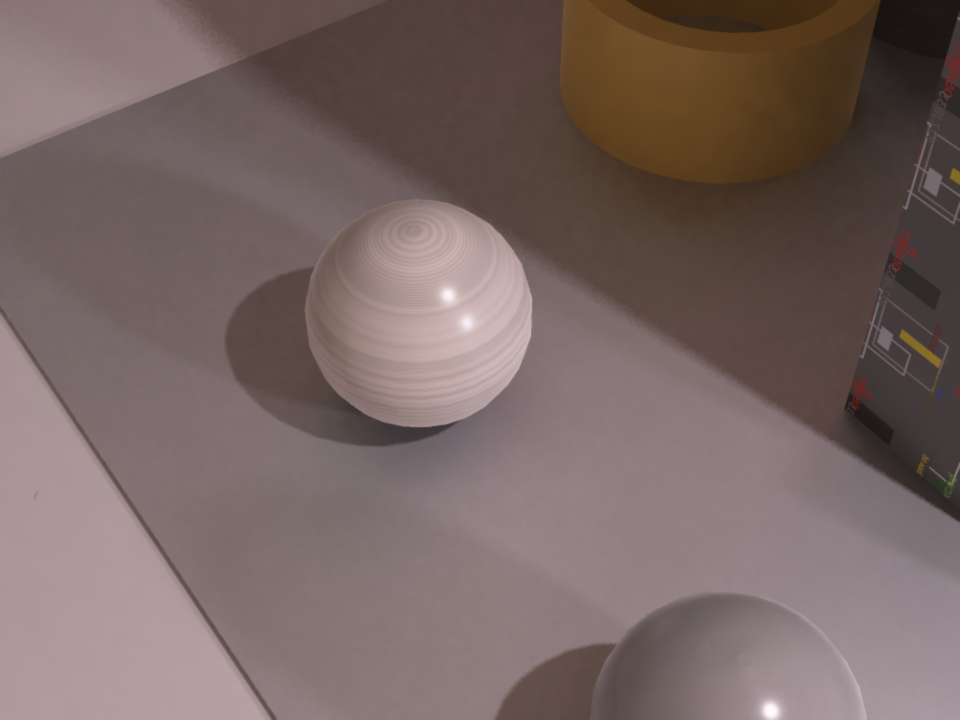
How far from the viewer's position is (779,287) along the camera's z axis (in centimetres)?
40.7

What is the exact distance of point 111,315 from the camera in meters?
0.401

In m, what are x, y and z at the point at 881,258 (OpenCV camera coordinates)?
(0.115, -0.029, 0.414)

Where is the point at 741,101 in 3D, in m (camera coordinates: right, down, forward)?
(0.075, -0.074, 0.413)

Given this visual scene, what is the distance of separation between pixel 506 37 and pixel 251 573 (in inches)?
8.68

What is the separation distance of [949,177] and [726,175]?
130 mm

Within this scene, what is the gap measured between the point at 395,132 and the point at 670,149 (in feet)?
0.284

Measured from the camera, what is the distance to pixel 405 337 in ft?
1.098

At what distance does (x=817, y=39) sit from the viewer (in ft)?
1.324

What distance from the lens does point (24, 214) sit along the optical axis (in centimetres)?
42.9

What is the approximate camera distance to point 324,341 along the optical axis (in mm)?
346

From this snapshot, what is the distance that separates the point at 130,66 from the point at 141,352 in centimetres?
13.0

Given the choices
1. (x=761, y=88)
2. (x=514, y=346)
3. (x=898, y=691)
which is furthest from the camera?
(x=761, y=88)

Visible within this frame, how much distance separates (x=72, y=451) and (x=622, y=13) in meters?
0.194

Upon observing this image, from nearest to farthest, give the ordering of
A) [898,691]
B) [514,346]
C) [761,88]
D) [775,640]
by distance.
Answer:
[775,640]
[898,691]
[514,346]
[761,88]

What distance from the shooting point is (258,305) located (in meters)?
0.404

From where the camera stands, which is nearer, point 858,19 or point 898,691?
point 898,691

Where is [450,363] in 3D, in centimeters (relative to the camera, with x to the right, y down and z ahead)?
(-0.7, 0.1, 33.8)

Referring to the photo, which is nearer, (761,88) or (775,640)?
(775,640)

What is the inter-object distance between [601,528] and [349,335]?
0.078m

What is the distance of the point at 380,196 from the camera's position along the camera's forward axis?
1.421 ft

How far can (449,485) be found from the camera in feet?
1.189

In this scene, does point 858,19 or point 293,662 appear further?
point 858,19
